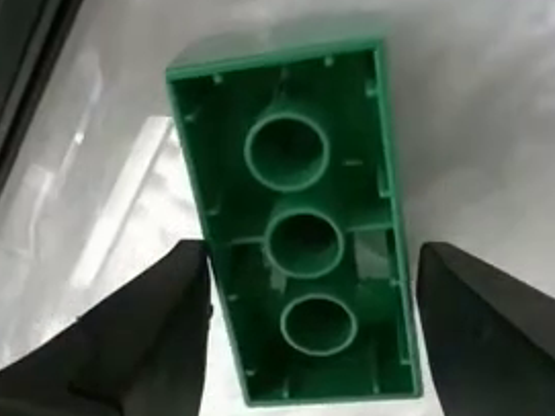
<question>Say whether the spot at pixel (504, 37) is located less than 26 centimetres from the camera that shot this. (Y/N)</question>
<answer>Y</answer>
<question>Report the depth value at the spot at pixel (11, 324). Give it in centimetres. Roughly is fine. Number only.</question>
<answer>16</answer>
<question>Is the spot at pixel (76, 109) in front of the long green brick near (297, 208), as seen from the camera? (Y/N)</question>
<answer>N</answer>
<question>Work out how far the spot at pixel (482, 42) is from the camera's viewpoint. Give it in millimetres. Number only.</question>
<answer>116</answer>
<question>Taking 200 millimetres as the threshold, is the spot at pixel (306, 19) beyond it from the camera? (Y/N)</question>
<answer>N</answer>
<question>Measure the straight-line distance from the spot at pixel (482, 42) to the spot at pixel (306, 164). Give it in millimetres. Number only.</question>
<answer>39</answer>
